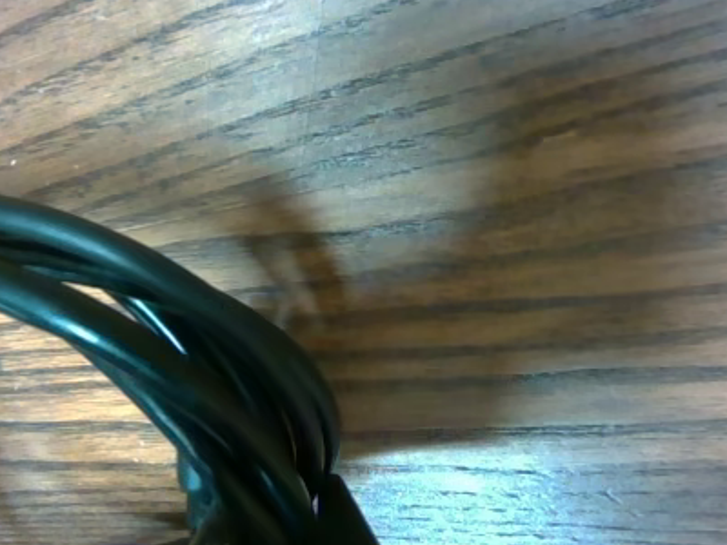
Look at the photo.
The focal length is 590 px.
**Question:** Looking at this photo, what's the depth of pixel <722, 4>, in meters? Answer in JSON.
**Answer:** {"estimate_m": 0.077}

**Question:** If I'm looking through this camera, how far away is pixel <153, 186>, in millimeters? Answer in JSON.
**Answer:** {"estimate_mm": 97}

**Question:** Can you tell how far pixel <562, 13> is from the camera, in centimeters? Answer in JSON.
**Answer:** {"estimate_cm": 8.0}

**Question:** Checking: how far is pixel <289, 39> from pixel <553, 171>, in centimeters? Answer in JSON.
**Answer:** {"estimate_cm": 4.2}

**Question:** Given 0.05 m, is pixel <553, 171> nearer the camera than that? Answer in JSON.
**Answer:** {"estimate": false}

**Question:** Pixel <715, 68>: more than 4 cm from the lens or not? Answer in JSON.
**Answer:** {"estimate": true}

